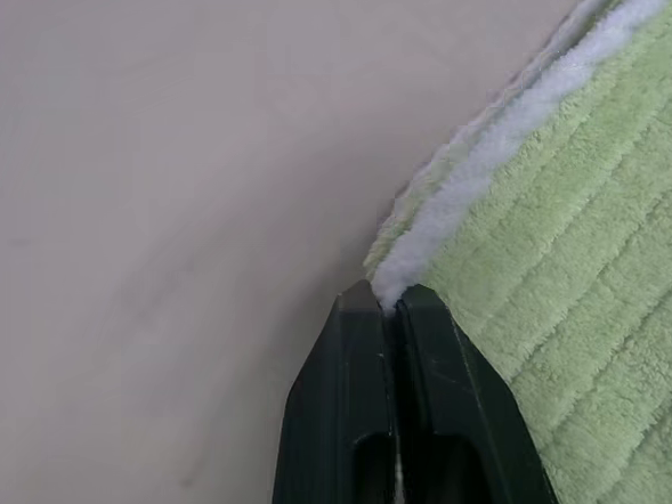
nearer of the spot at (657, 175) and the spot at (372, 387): the spot at (372, 387)
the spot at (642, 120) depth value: 0.100 m
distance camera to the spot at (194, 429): 0.129 m
